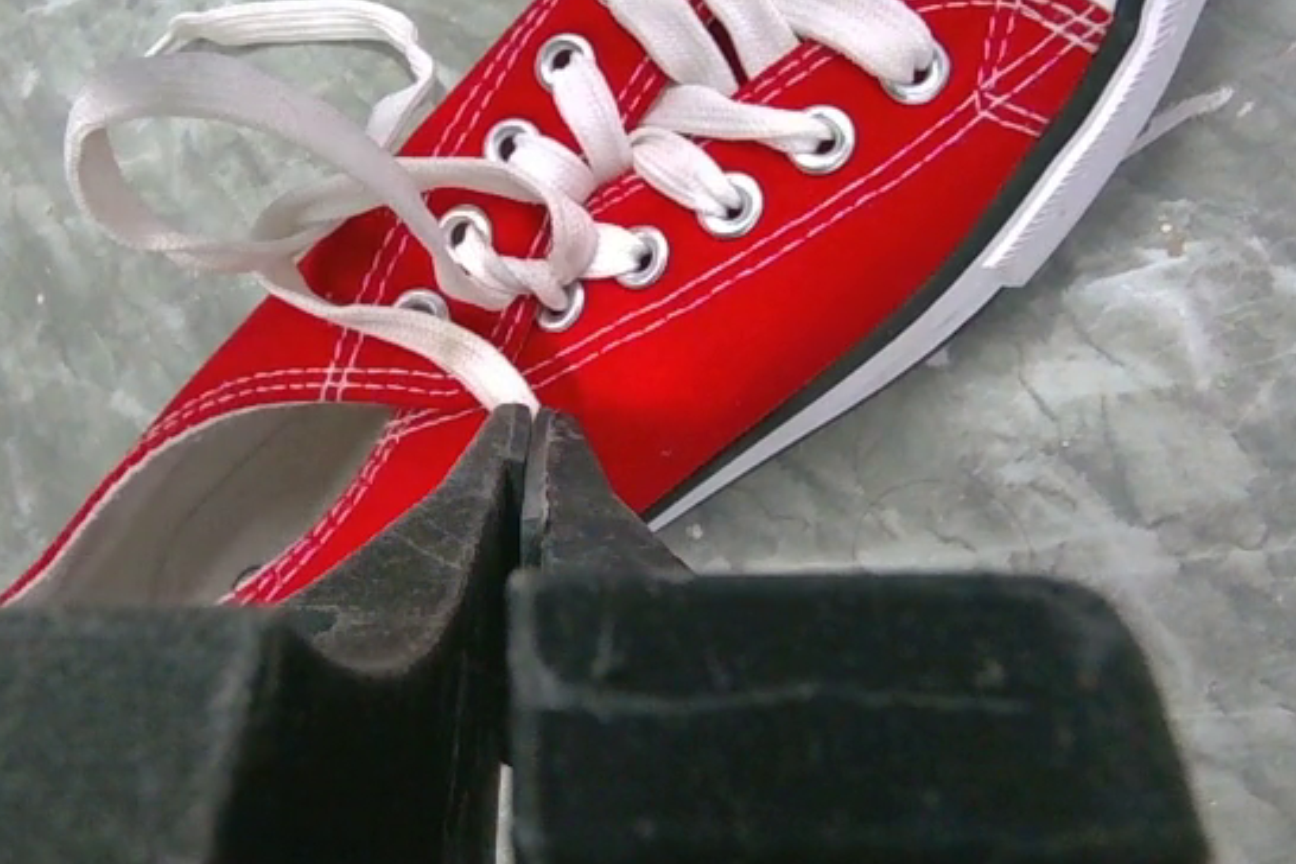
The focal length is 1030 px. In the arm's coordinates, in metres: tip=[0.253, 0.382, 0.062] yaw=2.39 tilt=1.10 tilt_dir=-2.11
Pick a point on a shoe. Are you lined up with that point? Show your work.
Shoe: pixel (779, 141)
Where the gripper would land if lowered straight down: (653, 454)
Gap right in the picture ≈ 0.035 m
Gap up in the picture ≈ 0.043 m
Picture right, in the arm's axes = (cos(yaw), sin(yaw)) = (cos(2.39), sin(2.39)) = (-0.731, 0.683)
Picture up, in the arm's axes = (-sin(yaw), cos(yaw)) = (-0.683, -0.731)
Move = gap right * picture right + gap up * picture up = 0.035 * (-0.731, 0.683) + 0.043 * (-0.683, -0.731) = (-0.055, -0.008) m
Target = tip + move = (0.253, 0.382) + (-0.055, -0.008) = (0.198, 0.374) m
Length of the move = sqrt((-0.055)^2 + (-0.008)^2) = 0.056 m
Lined up (within 0.02 m)? 0.056 >= 0.02, so no
